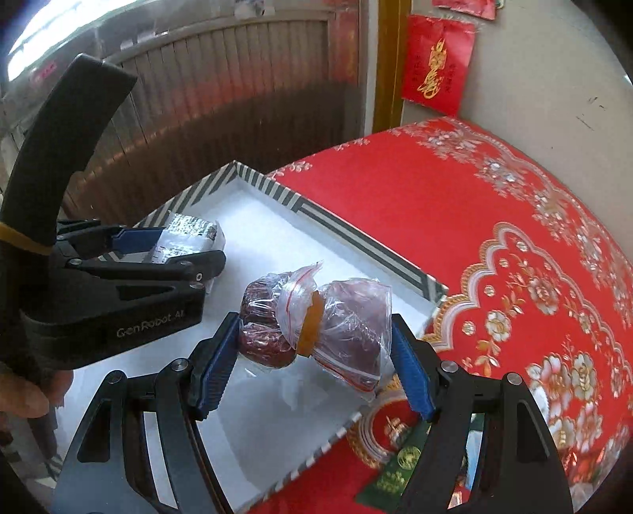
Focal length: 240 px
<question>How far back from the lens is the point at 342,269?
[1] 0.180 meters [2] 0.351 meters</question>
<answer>1</answer>
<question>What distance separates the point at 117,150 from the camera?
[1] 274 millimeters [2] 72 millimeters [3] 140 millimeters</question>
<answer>1</answer>
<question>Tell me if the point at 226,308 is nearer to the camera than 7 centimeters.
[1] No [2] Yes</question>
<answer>1</answer>
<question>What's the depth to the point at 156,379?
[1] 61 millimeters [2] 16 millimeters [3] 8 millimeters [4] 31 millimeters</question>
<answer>1</answer>
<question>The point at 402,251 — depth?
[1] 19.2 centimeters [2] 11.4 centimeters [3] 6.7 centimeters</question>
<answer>1</answer>
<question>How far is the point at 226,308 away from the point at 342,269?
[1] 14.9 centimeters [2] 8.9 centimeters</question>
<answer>2</answer>
